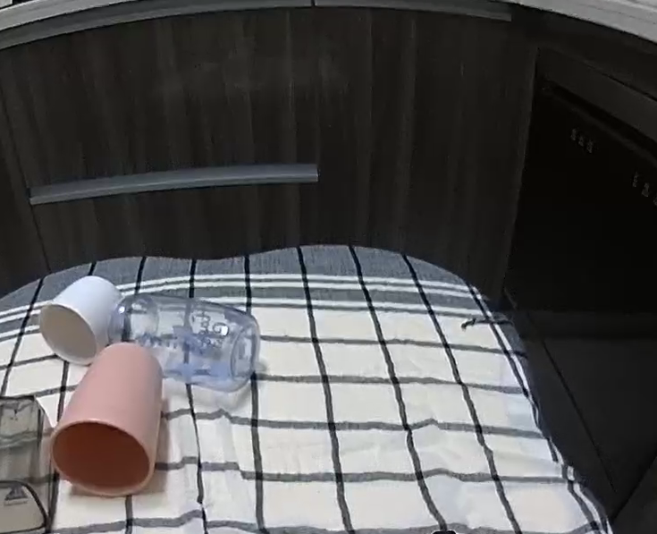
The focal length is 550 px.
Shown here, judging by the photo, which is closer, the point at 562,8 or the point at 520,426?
the point at 520,426

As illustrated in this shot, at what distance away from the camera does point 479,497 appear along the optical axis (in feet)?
1.165

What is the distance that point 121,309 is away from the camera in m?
0.446

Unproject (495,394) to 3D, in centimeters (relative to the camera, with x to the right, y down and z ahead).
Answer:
(14.7, 10.3, 45.3)

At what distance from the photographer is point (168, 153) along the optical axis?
3.352ft

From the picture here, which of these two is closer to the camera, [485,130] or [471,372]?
[471,372]

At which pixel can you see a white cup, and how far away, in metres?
(78, 317), 0.444 metres

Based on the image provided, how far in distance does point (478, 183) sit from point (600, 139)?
0.364m

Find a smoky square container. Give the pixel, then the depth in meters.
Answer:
(0, 466), 0.300 meters

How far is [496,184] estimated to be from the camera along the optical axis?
109.2 centimetres

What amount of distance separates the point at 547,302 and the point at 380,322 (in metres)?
0.566

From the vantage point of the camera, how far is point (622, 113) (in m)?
0.672

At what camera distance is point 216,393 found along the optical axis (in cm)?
44.5

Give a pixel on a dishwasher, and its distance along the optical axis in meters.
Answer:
[639,282], 0.666 meters

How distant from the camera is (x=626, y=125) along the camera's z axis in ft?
2.194

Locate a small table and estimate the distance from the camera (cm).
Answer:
[373,497], 35.5 cm

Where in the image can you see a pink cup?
(109,434)

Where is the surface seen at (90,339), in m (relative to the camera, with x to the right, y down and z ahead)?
(-0.209, 0.059, 0.451)

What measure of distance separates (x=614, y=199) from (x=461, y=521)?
575 millimetres

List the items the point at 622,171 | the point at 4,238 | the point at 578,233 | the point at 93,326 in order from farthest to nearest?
the point at 4,238, the point at 578,233, the point at 622,171, the point at 93,326

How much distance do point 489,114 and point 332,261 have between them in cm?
57.8

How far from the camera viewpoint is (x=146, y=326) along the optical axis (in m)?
0.427

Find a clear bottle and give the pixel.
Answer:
(194, 340)
